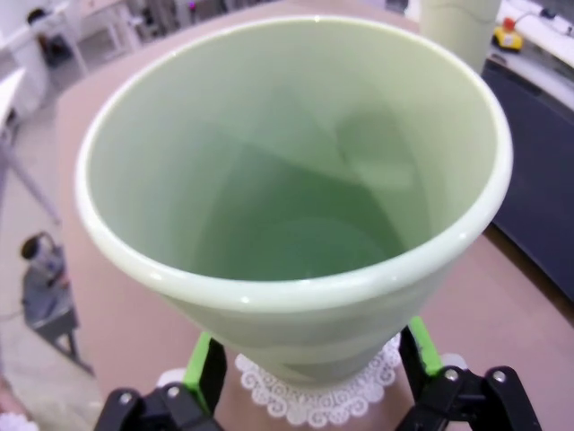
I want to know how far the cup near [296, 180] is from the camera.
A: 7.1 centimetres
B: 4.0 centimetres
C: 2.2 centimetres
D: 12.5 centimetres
D

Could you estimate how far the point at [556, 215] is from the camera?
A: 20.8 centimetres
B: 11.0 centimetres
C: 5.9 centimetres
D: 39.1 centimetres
A

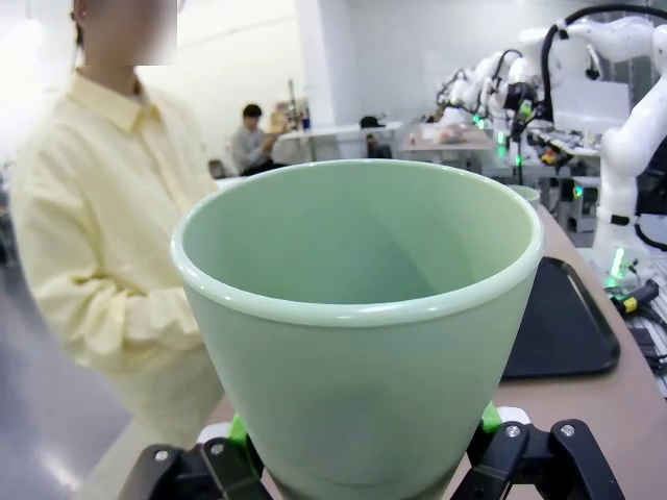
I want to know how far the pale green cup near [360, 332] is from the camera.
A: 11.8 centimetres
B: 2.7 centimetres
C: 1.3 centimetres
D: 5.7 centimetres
D

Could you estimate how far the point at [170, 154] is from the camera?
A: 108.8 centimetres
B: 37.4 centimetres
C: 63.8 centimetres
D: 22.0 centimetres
C

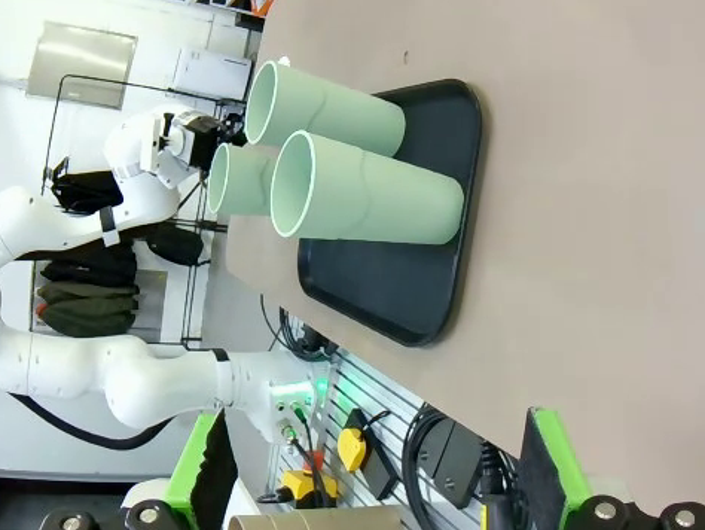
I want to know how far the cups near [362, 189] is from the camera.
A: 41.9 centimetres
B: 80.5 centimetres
A

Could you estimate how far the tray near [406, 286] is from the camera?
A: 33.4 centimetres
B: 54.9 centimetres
B

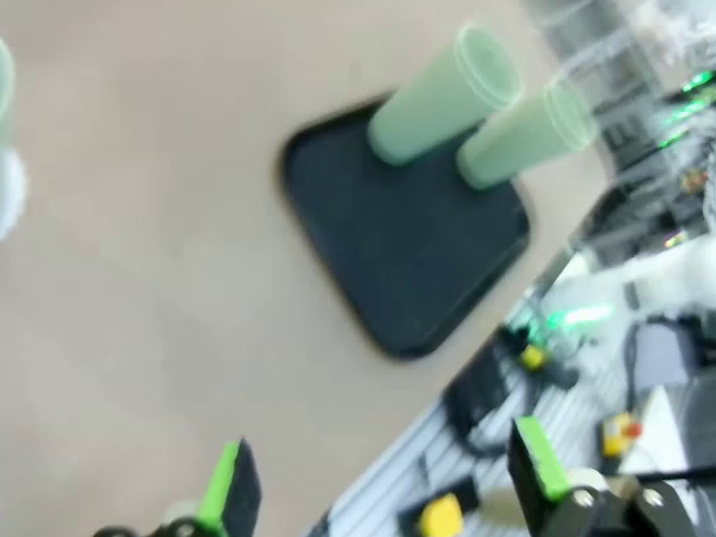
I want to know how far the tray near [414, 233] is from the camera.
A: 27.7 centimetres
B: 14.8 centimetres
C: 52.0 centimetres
C

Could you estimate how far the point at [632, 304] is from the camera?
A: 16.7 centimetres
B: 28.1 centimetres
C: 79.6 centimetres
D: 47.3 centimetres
C

